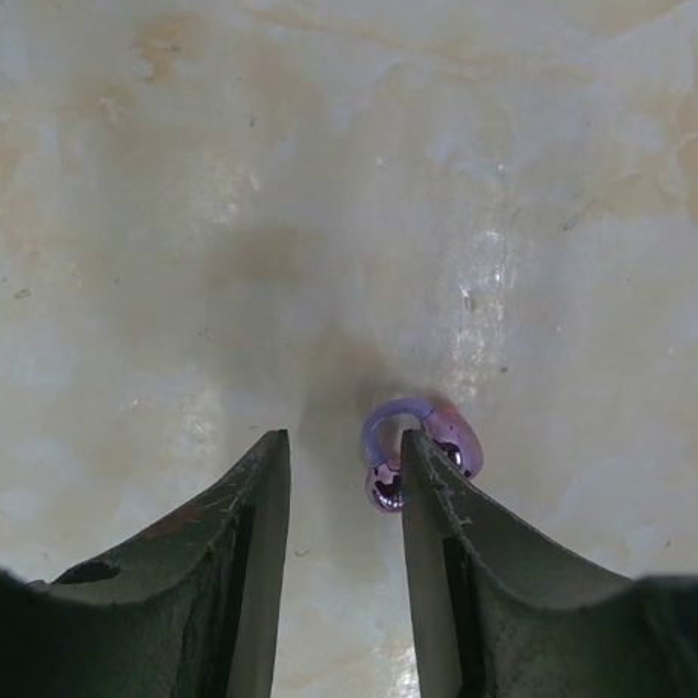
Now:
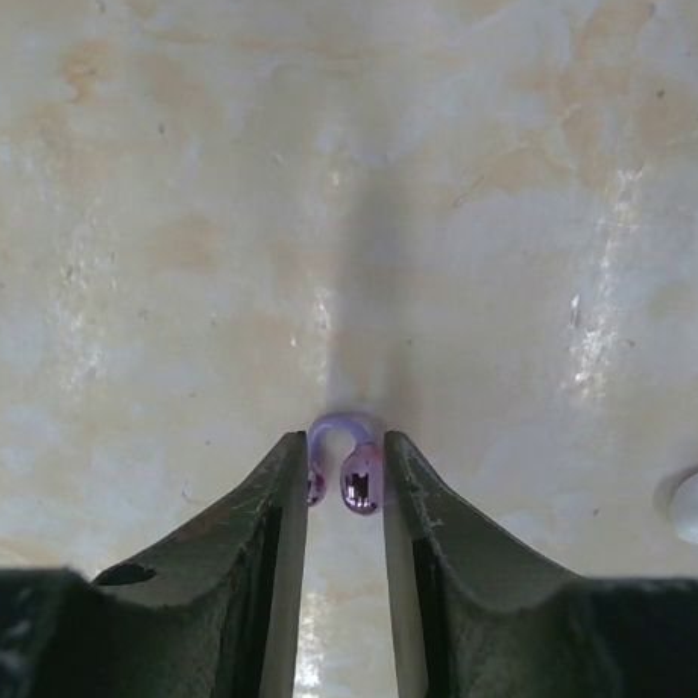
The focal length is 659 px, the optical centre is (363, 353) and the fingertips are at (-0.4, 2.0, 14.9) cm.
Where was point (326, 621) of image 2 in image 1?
[383, 670]
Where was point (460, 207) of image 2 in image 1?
[569, 230]
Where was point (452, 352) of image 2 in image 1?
[547, 380]
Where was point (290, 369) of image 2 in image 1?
[372, 397]
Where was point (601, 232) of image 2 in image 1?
out of view
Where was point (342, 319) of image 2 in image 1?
[434, 344]
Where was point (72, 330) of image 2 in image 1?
[112, 349]
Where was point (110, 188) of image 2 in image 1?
[180, 185]
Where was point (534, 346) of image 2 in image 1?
[627, 375]
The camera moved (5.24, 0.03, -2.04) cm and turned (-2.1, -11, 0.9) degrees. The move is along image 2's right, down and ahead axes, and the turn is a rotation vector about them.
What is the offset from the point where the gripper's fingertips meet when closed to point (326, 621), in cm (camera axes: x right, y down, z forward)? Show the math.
Match in image 1: (383, 670)
Lens distortion: small
With the camera's turn undone = (383, 670) rotated by (2.1, 11, -0.9) degrees = (515, 647)
Disparity in x = 515 − 326 = 189 px
Pixels from centre = 515 − 363 = 152 px
Depth = (focal length × move right − pixels from centre × move ahead) / disparity = (659 × 5.24 − 152 × (-2.04)) / 189 = (3453.16 − (-310.08)) / 189 = 3763.24 / 189 = 19.9 cm
Right of the camera = (x − centre x) × depth / focal length = (326 − 363) × 19.9 / 659 = -1.1 cm
Down from the camera = (y − centre y) × depth / focal length = (621 − 353) × 19.9 / 659 = 8.1 cm
Offset = (right, down, depth) − fingertips = (-1.1, 8.1, 19.9) − (-0.4, 2.0, 14.9) = (-0.7, 6.1, 5.0) cm
If I closed now, would that point be between the fingertips? no
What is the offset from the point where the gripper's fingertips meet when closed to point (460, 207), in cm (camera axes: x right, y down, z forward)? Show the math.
Match in image 1: (569, 230)
Lens distortion: small
With the camera's turn undone = (569, 230) rotated by (2.1, 11, -0.9) degrees = (719, 189)
Disparity in x = 719 − 460 = 259 px
Pixels from centre = 719 − 363 = 356 px
Depth = (focal length × move right − pixels from centre × move ahead) / disparity = (659 × 5.24 − 356 × (-2.04)) / 259 = (3453.16 − (-726.24)) / 259 = 4179.4 / 259 = 16.1 cm
Right of the camera = (x − centre x) × depth / focal length = (460 − 363) × 16.1 / 659 = 2.4 cm
Down from the camera = (y − centre y) × depth / focal length = (207 − 353) × 16.1 / 659 = -3.6 cm
Offset = (right, down, depth) − fingertips = (2.4, -3.6, 16.1) − (-0.4, 2.0, 14.9) = (2.8, -5.6, 1.2) cm
If I closed now, would that point be between the fingertips? no
